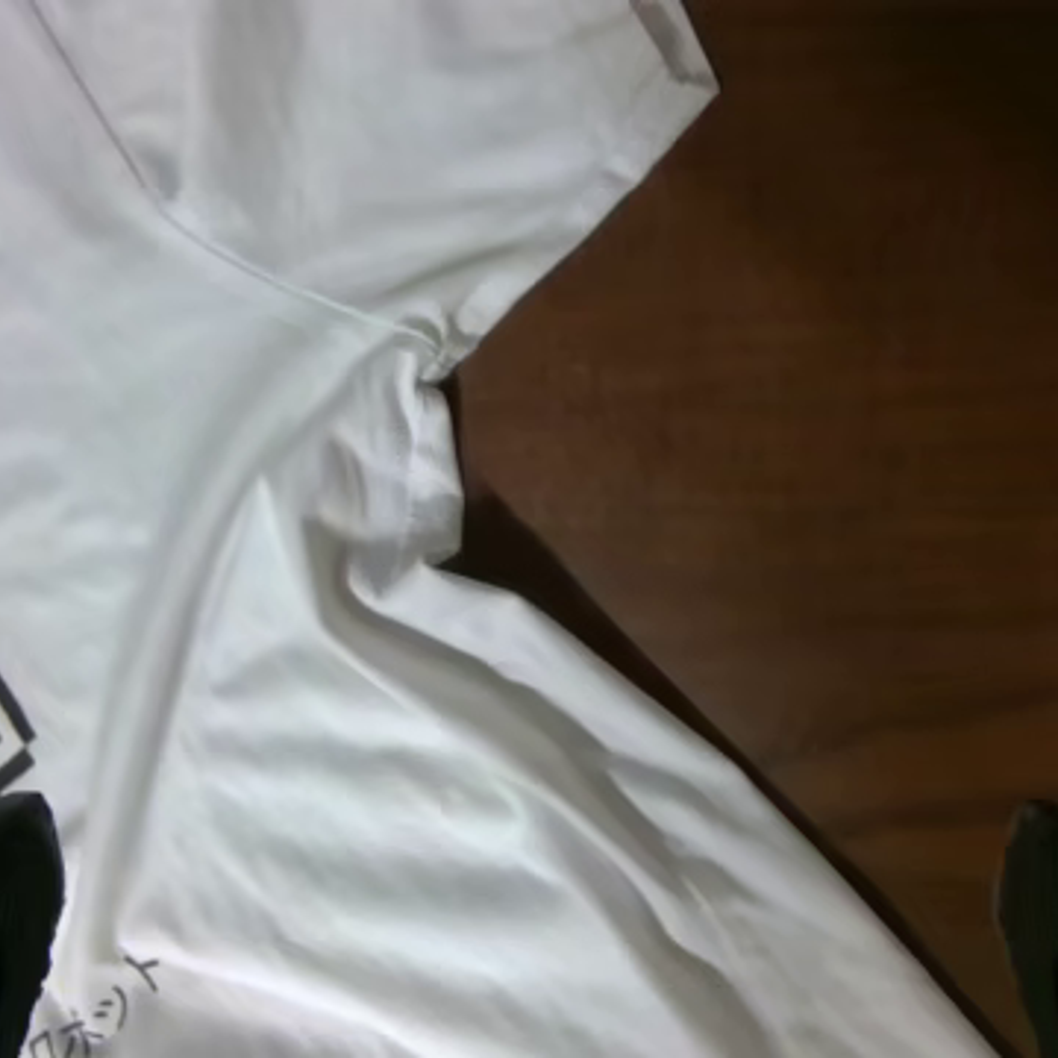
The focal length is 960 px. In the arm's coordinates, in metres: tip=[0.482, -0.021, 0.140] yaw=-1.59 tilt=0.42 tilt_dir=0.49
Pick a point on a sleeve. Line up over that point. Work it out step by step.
Sleeve: at (389, 145)
Spot straight below the gripper: (654, 628)
Error right in the picture ≈ -0.069 m
Error up in the picture ≈ 0.122 m
Picture right, in the arm's axes = (cos(yaw), sin(yaw)) = (cos(-1.59), sin(-1.59)) = (-0.019, -1.000)
Picture up, in the arm's axes = (-sin(yaw), cos(yaw)) = (1.000, -0.019)
Move = error right · picture right + error up · picture up = -0.069 · (-0.019, -1.000) + 0.122 · (1.000, -0.019) = (0.123, 0.067) m
New position = tip + move = (0.482, -0.021) + (0.123, 0.067) = (0.605, 0.046) m
Distance to move = √(0.123² + 0.067²) = 0.140 m
Lined up before the move (within 0.02 m)? 0.140 ≥ 0.02, so no
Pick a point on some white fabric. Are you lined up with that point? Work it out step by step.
White fabric: at (80, 254)
Spot straight below the gripper: (654, 628)
Error right in the picture ≈ -0.162 m
Error up in the picture ≈ 0.098 m
Picture right, in the arm's axes = (cos(yaw), sin(yaw)) = (cos(-1.59), sin(-1.59)) = (-0.019, -1.000)
Picture up, in the arm's axes = (-sin(yaw), cos(yaw)) = (1.000, -0.019)
Move = error right · picture right + error up · picture up = -0.162 · (-0.019, -1.000) + 0.098 · (1.000, -0.019) = (0.101, 0.160) m
New position = tip + move = (0.482, -0.021) + (0.101, 0.160) = (0.583, 0.139) m
Distance to move = √(0.101² + 0.160²) = 0.189 m
Lined up (within 0.02 m)? 0.189 ≥ 0.02, so no
